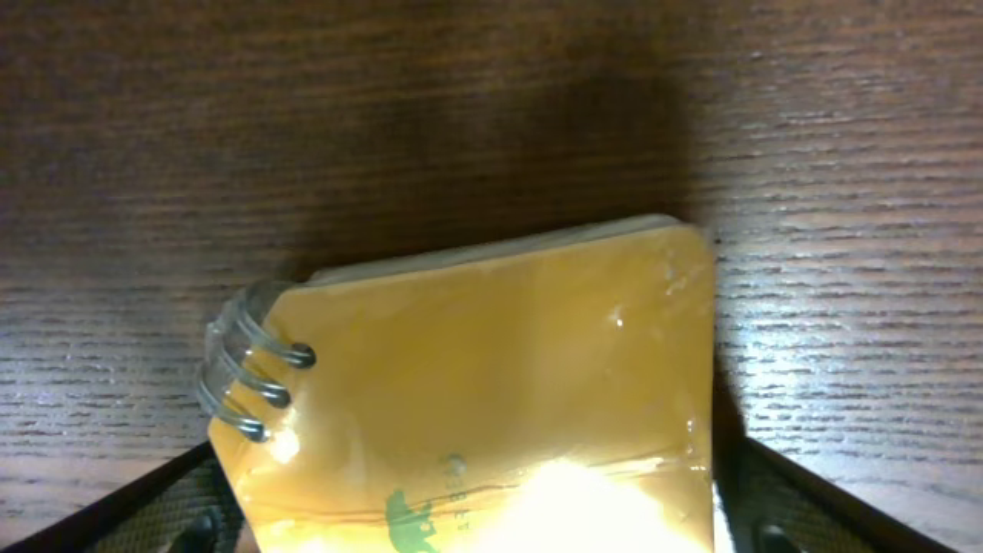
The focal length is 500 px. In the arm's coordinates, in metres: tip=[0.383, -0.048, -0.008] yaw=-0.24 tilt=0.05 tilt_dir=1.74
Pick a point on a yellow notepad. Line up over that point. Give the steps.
Yellow notepad: pixel (489, 421)
Where the gripper would land: (486, 457)
Error right in the image ≈ 0.000 m
Error up in the image ≈ 0.021 m
Image right, in the arm's axes = (cos(yaw), sin(yaw)) = (cos(-0.24), sin(-0.24)) = (0.971, -0.238)
Image up, in the arm's axes = (-sin(yaw), cos(yaw)) = (0.238, 0.971)
Move = error right × image right + error up × image up = 0.000 × (0.971, -0.238) + 0.021 × (0.238, 0.971) = (0.005, 0.020) m
Target = tip + move = (0.383, -0.048) + (0.005, 0.020) = (0.388, -0.028) m
Length of the move = √(0.005² + 0.020²) = 0.021 m
Lined up before the move (within 0.02 m)? 0.021 ≥ 0.02, so no
